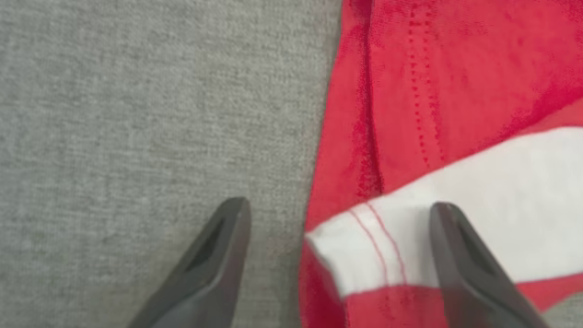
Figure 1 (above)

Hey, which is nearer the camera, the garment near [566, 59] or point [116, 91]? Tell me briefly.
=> Pretty sure it's point [116, 91].
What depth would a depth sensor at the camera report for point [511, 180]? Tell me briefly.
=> Its depth is about 4.3 in.
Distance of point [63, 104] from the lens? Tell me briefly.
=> 4.0 in from the camera.
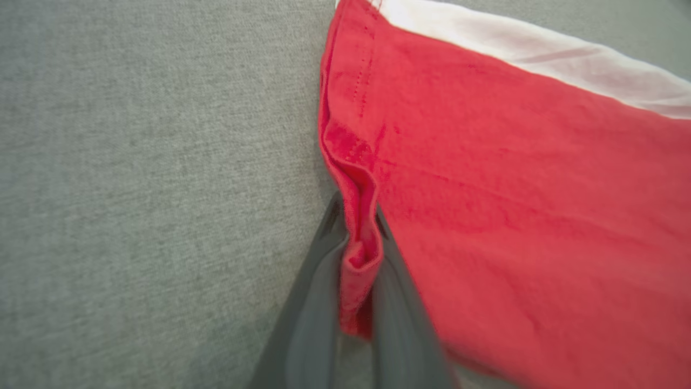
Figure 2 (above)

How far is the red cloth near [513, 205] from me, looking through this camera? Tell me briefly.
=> That's 4.2 in.
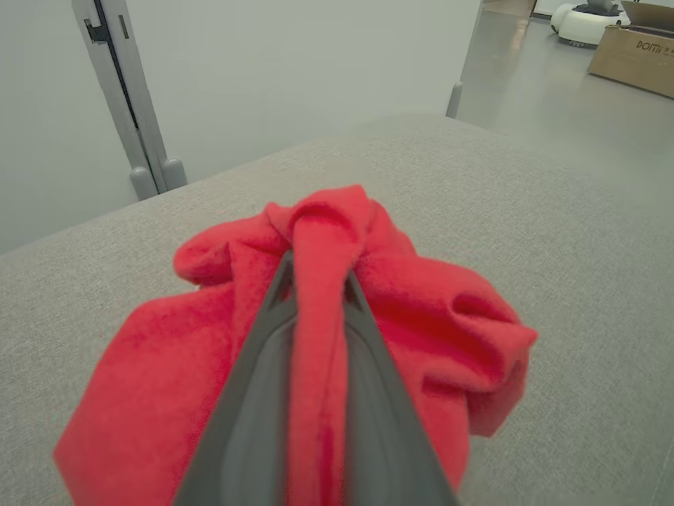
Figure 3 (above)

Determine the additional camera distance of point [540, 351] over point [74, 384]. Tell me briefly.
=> I'd say 2.6 in.
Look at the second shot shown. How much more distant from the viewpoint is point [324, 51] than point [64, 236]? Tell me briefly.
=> 2.0 in more distance.
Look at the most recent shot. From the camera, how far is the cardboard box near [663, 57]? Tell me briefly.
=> Maybe 77.1 in.
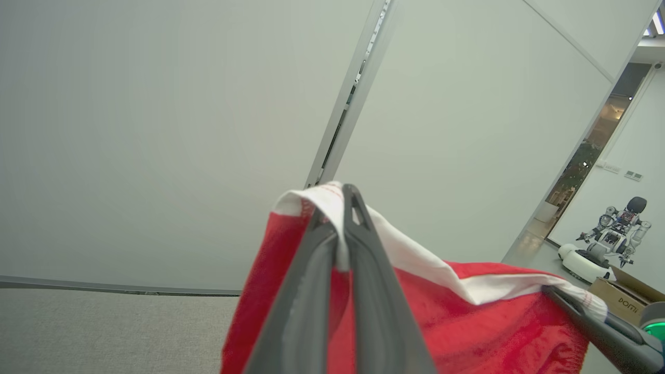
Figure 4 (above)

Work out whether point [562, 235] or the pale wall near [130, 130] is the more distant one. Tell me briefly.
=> Point [562, 235], by depth.
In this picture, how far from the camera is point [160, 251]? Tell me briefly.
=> Maybe 27.2 in.
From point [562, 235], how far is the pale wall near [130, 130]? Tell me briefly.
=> Approximately 191.0 in.
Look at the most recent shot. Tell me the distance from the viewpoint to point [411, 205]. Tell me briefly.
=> Looks like 35.7 in.
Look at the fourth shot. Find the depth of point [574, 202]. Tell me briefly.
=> Depth: 136.7 in.
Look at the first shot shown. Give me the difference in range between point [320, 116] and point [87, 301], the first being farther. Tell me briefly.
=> Looks like 0.9 in.
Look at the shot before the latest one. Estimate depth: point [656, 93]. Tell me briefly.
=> Point [656, 93] sits about 82.5 in away.
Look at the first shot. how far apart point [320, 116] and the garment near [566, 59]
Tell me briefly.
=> It comes to 3.3 in.
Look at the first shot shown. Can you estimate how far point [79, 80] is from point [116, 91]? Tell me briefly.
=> 0.3 in or so.
